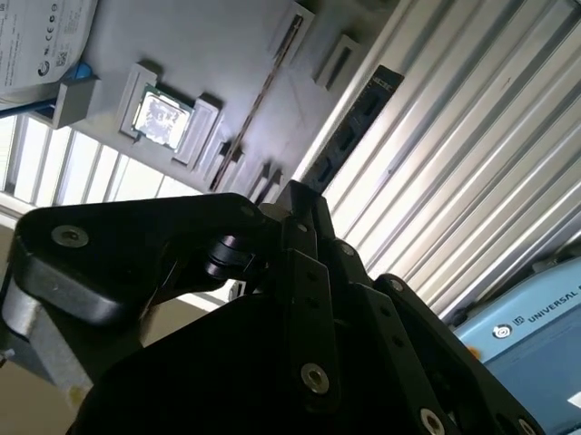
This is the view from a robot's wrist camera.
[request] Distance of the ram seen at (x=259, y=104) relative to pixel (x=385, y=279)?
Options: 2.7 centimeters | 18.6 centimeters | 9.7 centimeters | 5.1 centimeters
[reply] 18.6 centimeters
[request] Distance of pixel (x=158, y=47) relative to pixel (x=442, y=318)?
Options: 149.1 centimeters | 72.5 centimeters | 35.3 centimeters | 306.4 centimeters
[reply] 35.3 centimeters
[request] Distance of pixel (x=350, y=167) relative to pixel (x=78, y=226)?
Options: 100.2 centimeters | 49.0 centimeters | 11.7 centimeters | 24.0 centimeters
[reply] 24.0 centimeters
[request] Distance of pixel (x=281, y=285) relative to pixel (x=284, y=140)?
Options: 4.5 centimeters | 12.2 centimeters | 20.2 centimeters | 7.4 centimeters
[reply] 20.2 centimeters
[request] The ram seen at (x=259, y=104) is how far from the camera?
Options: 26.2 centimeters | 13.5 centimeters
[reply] 26.2 centimeters
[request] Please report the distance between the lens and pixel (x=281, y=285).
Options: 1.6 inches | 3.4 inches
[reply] 3.4 inches
